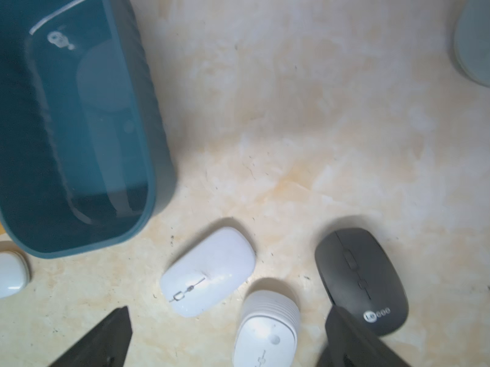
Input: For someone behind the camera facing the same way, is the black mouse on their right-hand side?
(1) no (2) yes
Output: 2
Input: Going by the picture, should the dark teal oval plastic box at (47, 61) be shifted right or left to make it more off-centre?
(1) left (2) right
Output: 1
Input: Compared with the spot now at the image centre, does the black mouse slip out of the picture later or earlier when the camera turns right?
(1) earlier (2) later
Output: 2
